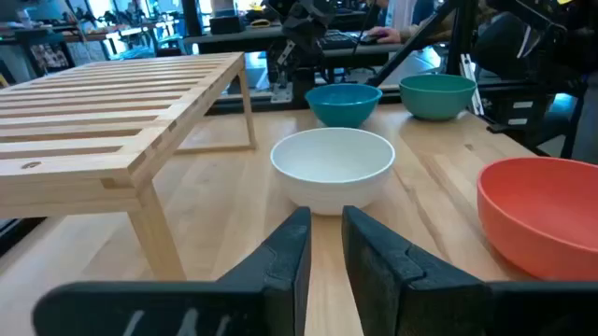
Prompt: Pick the farther one: the spot at 368,57 or the white bowl at pixel 333,168.
Response: the spot at 368,57

Prompt: How much depth separates the spot at 2,236 from the spot at 49,40? (in cm)
Response: 269.0 centimeters

Prompt: Could you work out the distance between the spot at 49,40 and the white bowl at pixel 333,168? (in cm)
Response: 392.7 centimeters

Prompt: From the camera, how far is the spot at 341,53? (in cm)
Response: 101.6 centimeters

Prompt: Find the distance between the spot at 88,233 and the spot at 368,57. (in cm)
Response: 95.7 centimeters

Prompt: Judging by depth only, is the spot at 88,233 nearer to the viewer than the spot at 135,163? Write 1 for yes and 0 for no.
Response: 0

Prompt: Work out how far the spot at 189,214 is from the camera's viewpoint. (in cm)
Response: 39.5 centimeters

